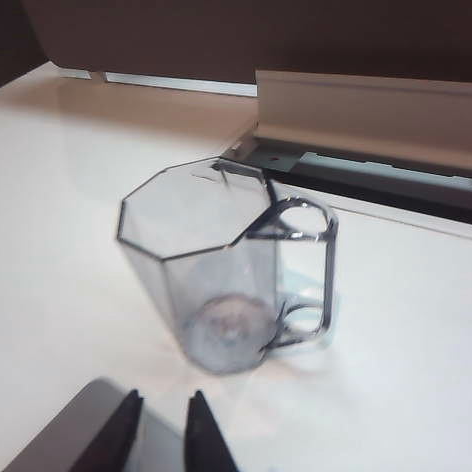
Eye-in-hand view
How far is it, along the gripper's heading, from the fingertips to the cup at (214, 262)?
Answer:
9.8 cm
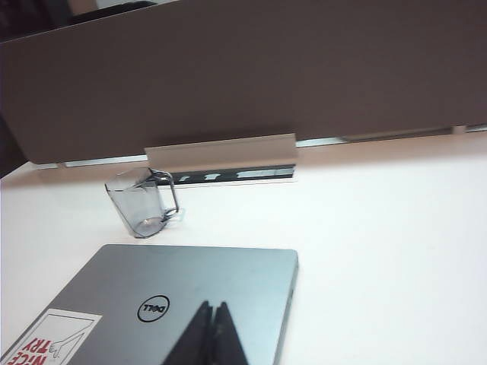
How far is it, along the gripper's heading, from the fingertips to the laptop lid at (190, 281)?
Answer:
25.3 cm
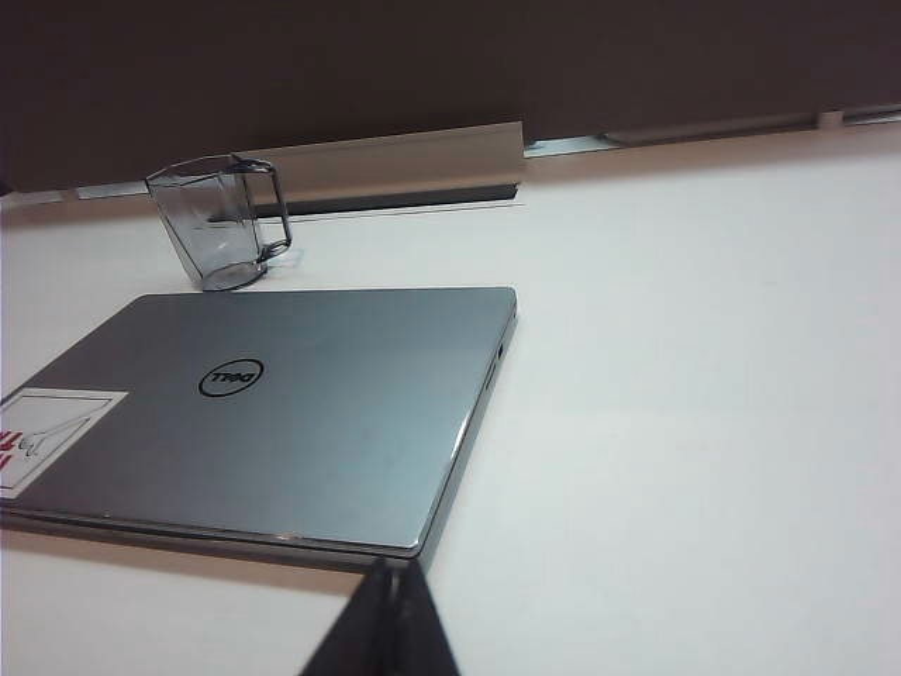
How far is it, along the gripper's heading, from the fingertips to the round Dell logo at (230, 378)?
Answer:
26.4 cm
